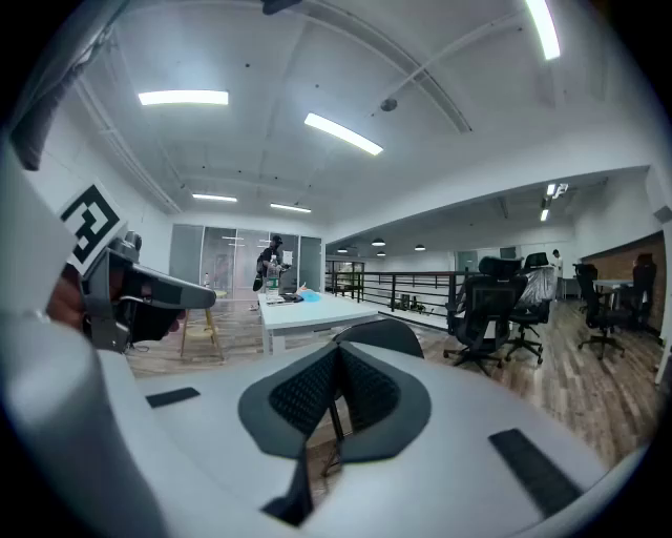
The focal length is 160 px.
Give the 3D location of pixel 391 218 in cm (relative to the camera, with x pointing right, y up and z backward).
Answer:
(130.7, 115.3, -368.0)

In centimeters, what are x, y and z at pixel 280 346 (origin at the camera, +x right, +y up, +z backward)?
(-27.1, -38.8, -68.7)

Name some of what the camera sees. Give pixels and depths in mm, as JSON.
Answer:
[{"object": "backrest", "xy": [383, 334], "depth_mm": 570}]

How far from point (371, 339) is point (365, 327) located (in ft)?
0.163

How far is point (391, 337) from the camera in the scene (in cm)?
57.6

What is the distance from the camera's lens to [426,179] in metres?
2.764

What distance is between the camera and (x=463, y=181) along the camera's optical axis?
213.3cm

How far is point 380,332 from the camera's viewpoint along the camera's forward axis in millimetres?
569

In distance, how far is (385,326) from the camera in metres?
0.595

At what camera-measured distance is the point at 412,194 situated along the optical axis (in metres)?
3.123

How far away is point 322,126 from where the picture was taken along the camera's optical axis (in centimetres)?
172.3

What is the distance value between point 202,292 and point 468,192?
3293mm

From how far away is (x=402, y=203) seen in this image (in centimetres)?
336.0
